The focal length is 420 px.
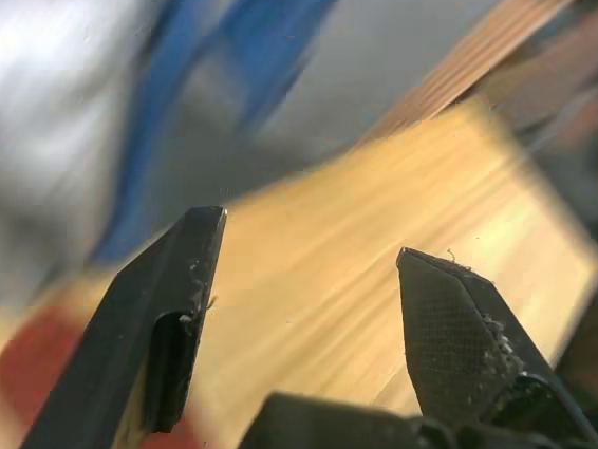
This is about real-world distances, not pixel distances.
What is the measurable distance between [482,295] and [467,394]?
1.7 centimetres

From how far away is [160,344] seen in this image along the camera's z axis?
62 millimetres

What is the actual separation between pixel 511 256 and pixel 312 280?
24.5 cm

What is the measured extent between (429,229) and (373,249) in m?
0.077

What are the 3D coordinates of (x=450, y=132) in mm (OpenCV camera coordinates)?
(195, -119, 538)

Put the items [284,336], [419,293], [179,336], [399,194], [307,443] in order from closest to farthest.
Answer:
1. [307,443]
2. [179,336]
3. [419,293]
4. [284,336]
5. [399,194]

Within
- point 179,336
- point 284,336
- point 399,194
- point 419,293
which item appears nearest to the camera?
point 179,336

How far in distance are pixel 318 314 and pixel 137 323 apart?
275mm

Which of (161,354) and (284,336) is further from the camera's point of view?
(284,336)

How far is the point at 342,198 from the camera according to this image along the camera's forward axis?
391mm

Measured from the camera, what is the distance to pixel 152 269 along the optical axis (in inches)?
2.71

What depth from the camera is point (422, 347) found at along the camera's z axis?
0.085m

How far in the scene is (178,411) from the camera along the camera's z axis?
0.067 m

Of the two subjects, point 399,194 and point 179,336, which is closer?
point 179,336

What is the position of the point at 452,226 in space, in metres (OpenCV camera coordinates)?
(0.159, 0.002, 0.434)

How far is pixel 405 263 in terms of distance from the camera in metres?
0.099

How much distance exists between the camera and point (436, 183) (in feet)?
1.522

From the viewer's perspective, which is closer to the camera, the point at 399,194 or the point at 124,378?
the point at 124,378

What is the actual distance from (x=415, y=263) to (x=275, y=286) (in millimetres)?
235

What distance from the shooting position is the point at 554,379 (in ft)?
0.201

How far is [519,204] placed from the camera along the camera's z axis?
501mm

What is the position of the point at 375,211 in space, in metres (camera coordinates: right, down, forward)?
(0.073, -0.012, 0.402)

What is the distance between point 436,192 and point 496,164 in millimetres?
133
